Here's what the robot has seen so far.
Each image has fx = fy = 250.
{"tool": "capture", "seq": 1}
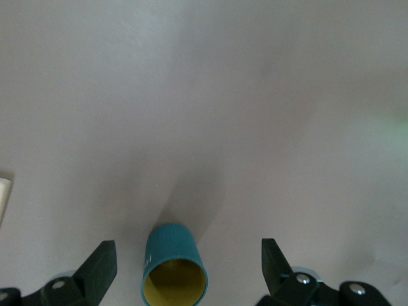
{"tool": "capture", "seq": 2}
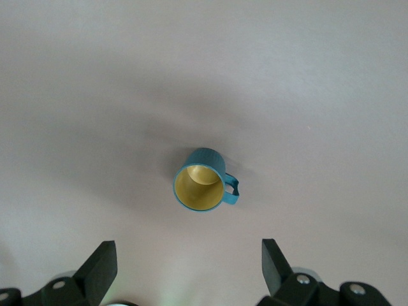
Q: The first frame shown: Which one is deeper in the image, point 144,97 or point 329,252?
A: point 329,252
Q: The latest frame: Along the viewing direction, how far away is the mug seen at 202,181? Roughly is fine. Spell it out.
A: forty-seven centimetres
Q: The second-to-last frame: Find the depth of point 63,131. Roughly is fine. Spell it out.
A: thirty-two centimetres
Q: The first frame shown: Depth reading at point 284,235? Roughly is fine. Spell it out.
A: forty-two centimetres
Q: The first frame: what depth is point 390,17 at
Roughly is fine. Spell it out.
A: thirty-nine centimetres
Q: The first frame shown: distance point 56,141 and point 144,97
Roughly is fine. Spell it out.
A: thirteen centimetres
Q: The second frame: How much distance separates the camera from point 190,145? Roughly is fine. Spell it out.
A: forty-five centimetres
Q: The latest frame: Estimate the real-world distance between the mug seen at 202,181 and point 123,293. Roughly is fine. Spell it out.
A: thirty-seven centimetres
